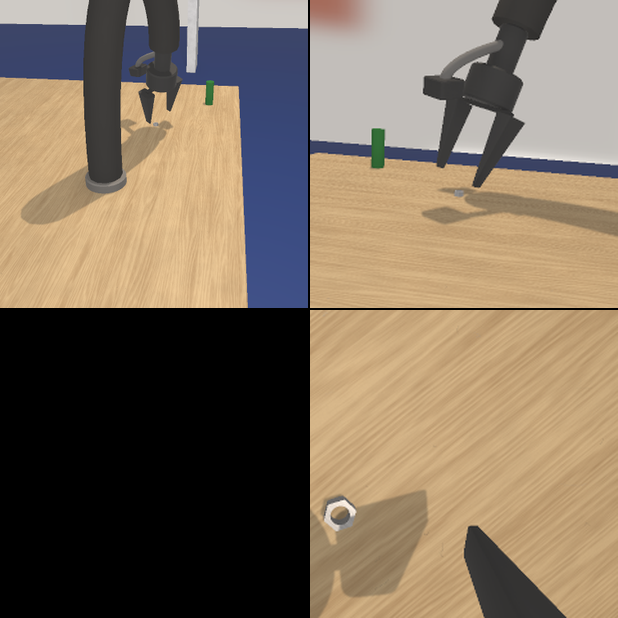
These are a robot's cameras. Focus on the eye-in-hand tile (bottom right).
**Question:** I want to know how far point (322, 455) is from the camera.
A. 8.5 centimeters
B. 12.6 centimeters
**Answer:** B. 12.6 centimeters

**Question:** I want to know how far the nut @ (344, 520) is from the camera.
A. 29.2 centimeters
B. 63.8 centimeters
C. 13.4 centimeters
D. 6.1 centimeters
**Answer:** C. 13.4 centimeters

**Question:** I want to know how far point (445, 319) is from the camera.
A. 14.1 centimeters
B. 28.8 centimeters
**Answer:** A. 14.1 centimeters

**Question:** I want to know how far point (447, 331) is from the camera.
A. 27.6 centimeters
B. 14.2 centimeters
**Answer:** B. 14.2 centimeters

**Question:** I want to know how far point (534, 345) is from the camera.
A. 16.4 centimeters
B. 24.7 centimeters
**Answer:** A. 16.4 centimeters

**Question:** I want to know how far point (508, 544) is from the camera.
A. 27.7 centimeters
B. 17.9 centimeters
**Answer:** B. 17.9 centimeters

